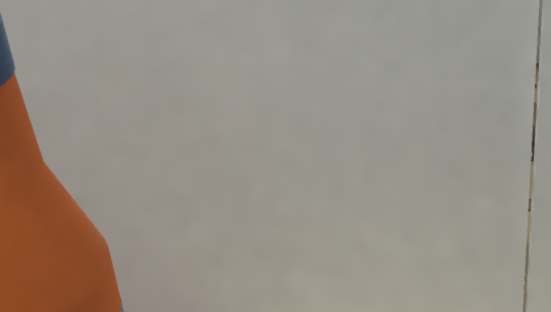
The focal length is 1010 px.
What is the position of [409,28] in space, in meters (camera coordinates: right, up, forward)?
(0.051, 0.049, 0.387)

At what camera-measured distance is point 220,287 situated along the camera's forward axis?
1.565 ft

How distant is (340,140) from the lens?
42.1 cm

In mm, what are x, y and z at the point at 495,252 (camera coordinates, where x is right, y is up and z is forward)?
(96, -42, 440)

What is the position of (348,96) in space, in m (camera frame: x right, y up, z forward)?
(0.030, 0.024, 0.408)

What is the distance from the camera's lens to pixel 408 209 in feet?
1.427

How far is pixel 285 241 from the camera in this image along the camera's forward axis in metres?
0.455

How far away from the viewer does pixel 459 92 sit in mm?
399

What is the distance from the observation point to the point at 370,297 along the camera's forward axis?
46.6cm

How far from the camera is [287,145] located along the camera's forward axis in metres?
0.426

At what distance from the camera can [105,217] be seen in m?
0.465

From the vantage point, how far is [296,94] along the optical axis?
41.2 centimetres
